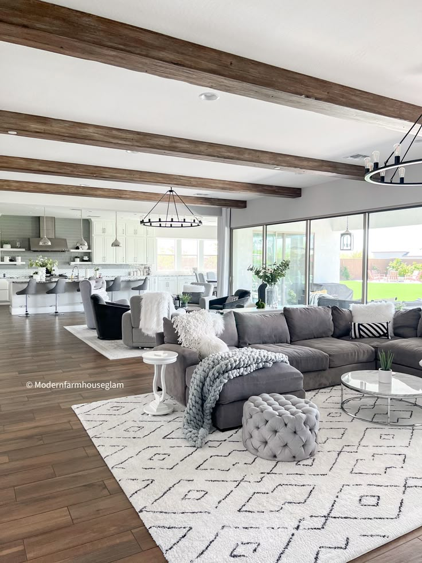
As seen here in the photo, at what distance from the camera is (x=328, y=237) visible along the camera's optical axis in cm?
777

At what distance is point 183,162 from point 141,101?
97.2 inches

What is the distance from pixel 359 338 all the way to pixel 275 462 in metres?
2.88

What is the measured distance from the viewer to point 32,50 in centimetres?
285

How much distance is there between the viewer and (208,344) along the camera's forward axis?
400cm

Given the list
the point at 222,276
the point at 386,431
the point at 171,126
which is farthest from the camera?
the point at 222,276

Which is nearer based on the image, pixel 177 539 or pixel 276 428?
pixel 177 539

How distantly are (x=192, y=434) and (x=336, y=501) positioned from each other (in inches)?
46.5

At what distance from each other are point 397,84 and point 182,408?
3.26 metres

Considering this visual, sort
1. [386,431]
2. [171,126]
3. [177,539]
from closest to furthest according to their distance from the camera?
[177,539], [386,431], [171,126]

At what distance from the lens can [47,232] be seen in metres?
12.9

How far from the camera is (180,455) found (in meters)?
3.00

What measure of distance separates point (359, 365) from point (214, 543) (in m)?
3.21

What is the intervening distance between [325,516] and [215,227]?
13.0m

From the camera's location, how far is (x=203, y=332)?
424cm

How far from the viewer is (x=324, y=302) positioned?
779cm

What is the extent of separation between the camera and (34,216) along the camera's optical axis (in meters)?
12.9

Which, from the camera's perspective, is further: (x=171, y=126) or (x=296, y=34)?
(x=171, y=126)

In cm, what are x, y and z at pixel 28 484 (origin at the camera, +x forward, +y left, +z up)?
(262, 112, -125)

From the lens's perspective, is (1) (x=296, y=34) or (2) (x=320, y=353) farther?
(2) (x=320, y=353)

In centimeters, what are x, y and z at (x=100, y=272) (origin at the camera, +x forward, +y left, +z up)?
(1347, 348, 29)

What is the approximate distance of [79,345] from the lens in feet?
22.4

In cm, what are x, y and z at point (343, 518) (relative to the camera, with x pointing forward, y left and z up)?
(228, -71, -126)
